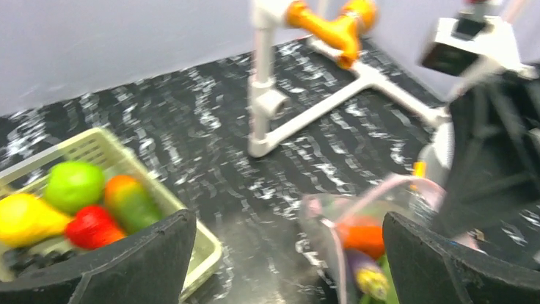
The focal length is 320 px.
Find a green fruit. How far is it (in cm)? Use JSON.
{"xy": [74, 185], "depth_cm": 43.6}
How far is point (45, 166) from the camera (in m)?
0.53
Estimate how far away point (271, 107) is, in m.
0.46
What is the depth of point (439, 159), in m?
0.58
